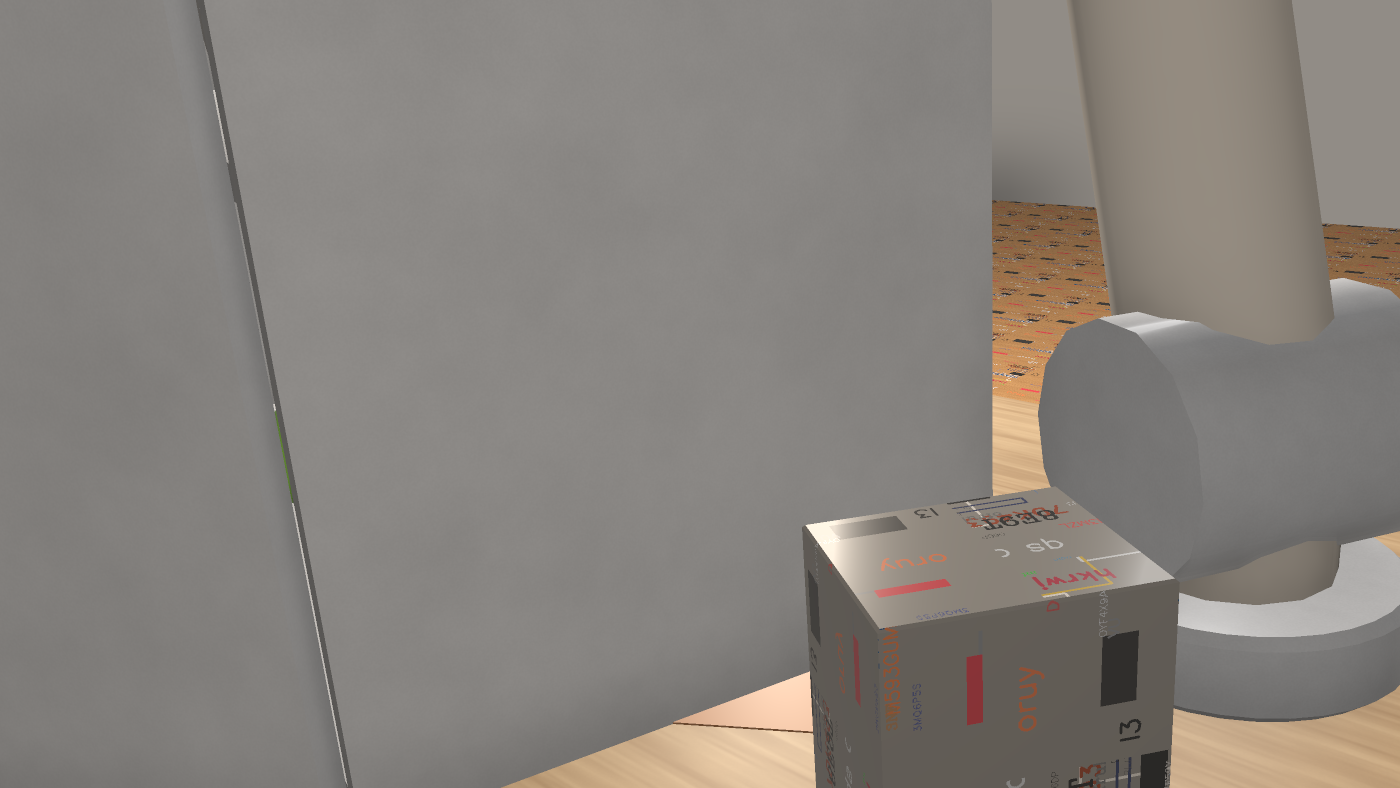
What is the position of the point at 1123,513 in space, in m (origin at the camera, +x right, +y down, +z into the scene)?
(0.161, 0.045, 0.471)

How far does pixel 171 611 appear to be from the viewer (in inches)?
15.93

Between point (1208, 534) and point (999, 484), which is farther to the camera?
point (999, 484)

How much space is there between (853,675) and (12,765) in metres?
0.32

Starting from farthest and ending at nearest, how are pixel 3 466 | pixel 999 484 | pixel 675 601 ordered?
pixel 999 484, pixel 675 601, pixel 3 466

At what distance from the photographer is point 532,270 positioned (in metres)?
0.41

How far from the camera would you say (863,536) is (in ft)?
1.10

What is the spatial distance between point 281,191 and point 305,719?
0.17 meters

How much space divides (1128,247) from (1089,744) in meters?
0.23

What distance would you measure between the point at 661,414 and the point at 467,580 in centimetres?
8.9

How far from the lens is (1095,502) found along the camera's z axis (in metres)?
0.49

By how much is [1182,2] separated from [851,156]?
128mm

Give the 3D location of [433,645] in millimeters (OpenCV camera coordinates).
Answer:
(-91, 86, 424)

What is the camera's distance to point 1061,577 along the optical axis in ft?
1.00

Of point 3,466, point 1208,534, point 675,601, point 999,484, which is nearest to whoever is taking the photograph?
point 3,466

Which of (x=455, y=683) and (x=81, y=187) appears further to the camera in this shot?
(x=455, y=683)

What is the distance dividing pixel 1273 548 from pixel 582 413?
10.12 inches

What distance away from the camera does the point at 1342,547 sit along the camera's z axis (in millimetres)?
505

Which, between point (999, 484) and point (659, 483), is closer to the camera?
point (659, 483)

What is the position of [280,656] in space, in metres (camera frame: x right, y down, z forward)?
(-0.135, 0.084, 0.399)

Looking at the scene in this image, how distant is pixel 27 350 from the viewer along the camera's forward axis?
385mm

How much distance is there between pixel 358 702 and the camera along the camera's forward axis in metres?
0.42

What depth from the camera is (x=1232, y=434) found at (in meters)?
0.42
